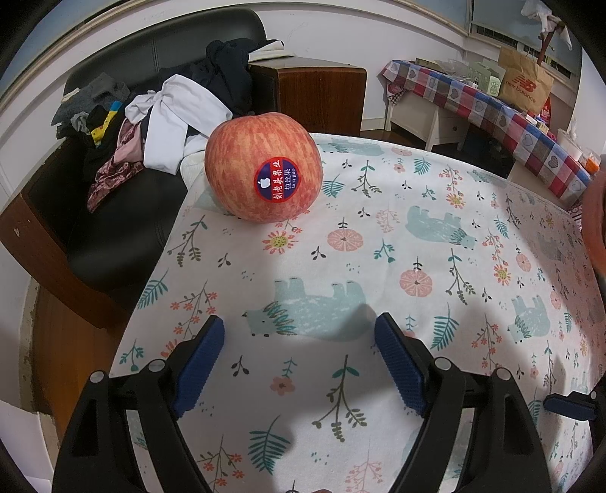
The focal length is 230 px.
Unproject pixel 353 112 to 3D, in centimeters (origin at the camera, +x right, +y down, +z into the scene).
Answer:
(10.2, -28.5, 38.6)

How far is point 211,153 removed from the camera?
0.122 meters

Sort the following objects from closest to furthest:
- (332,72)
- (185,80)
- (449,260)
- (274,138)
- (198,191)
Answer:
(274,138) < (449,260) < (198,191) < (332,72) < (185,80)

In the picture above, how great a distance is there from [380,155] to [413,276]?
12.7cm

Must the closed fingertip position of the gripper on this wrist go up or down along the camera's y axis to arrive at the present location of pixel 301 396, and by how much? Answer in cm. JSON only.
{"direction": "down", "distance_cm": 3.3}

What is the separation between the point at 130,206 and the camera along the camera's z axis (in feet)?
1.230

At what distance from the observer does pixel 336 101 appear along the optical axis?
35.8cm

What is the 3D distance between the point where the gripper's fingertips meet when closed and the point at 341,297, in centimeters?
2.6

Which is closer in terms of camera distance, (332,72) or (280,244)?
(280,244)

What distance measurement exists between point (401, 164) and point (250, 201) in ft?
0.502

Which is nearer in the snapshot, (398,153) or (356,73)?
(398,153)

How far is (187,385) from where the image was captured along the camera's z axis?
70mm

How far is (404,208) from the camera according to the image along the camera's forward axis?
175mm

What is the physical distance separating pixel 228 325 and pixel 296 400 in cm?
5.5

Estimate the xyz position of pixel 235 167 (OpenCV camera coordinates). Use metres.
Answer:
(-0.037, -0.050, 0.118)

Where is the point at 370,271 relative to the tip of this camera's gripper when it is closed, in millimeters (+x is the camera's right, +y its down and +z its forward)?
(43, -26, 12)

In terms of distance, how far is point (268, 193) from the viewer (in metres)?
0.129

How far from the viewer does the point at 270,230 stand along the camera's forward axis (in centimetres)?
16.3

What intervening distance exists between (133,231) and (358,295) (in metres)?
0.420

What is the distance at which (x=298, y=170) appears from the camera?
12.9 cm

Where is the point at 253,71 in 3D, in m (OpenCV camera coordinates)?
(-0.107, -0.419, 0.394)

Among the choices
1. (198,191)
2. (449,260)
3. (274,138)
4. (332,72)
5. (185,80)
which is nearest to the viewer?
(274,138)

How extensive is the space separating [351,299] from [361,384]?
0.049 m

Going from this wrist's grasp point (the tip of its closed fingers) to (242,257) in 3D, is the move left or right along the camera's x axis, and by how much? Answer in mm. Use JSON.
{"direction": "left", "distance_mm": 38}

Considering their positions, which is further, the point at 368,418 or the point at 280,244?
the point at 280,244

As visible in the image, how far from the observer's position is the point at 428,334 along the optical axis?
11.6 centimetres

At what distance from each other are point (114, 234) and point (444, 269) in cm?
51.1
